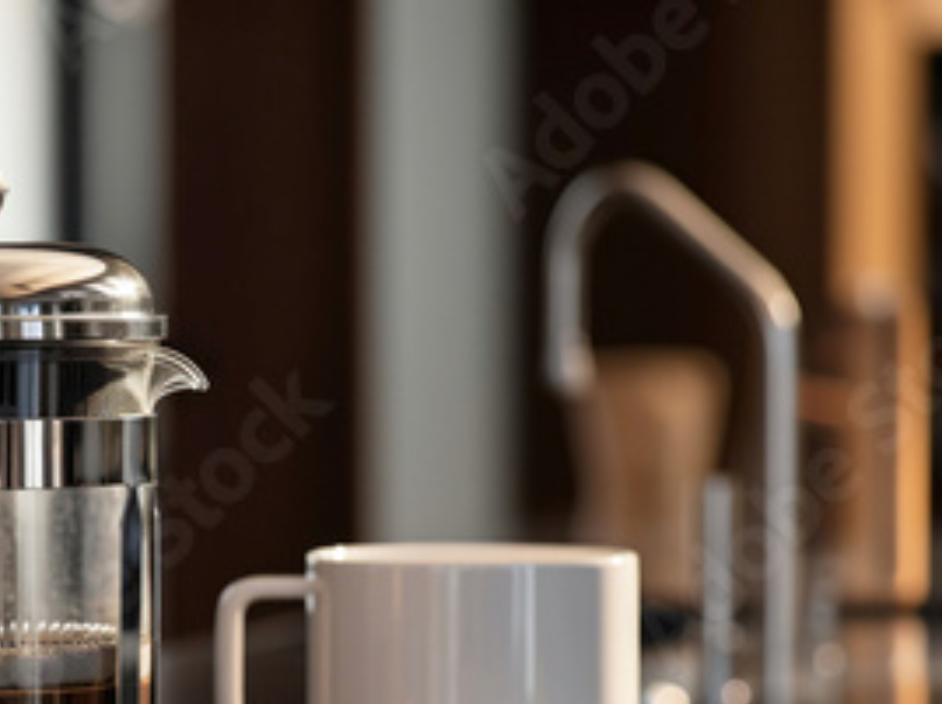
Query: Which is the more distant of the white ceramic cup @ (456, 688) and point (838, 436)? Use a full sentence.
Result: Given the white ceramic cup @ (456, 688) and point (838, 436), the farther one from the lens is point (838, 436).
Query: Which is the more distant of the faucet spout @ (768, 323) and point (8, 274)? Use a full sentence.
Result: Given the faucet spout @ (768, 323) and point (8, 274), the farther one from the lens is the faucet spout @ (768, 323).
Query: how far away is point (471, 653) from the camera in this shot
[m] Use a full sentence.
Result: From where the picture was taken, point (471, 653) is about 1.176 meters away.
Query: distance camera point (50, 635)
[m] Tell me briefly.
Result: The camera sees point (50, 635) at a depth of 1.042 meters.
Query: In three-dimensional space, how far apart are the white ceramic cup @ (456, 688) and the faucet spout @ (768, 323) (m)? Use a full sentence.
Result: The segment joining the white ceramic cup @ (456, 688) and the faucet spout @ (768, 323) has a length of 0.645 meters.
